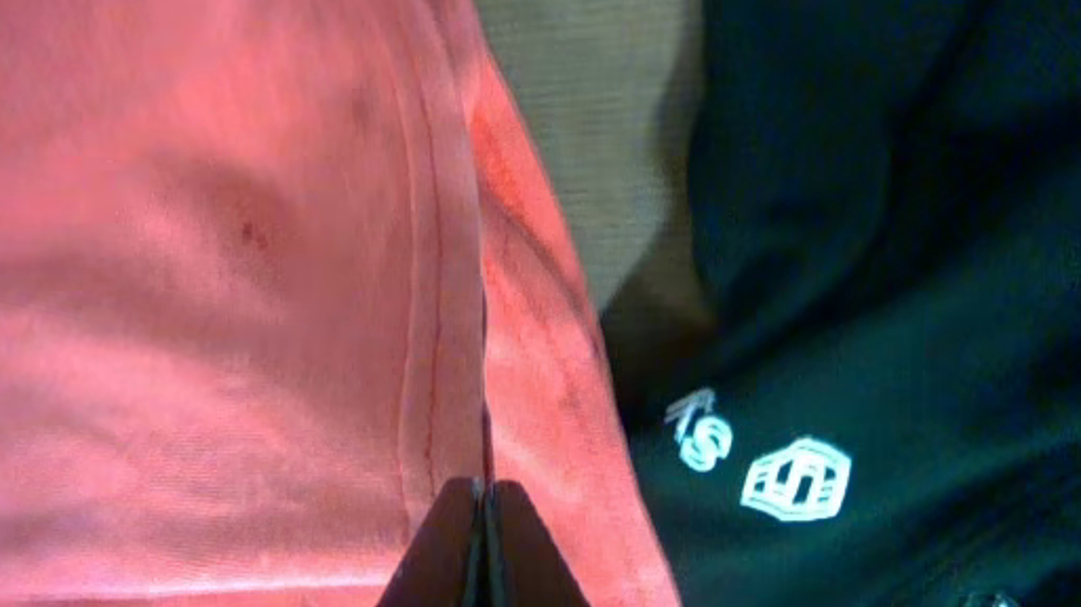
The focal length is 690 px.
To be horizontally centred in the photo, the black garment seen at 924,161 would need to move left.
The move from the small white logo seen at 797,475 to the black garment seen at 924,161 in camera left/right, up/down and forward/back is 2.3 cm right, 6.9 cm up and 0.9 cm back.
